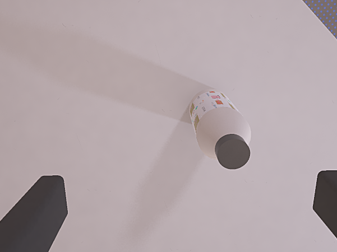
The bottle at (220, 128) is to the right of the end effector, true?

yes

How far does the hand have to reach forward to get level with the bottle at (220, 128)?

17.0 cm

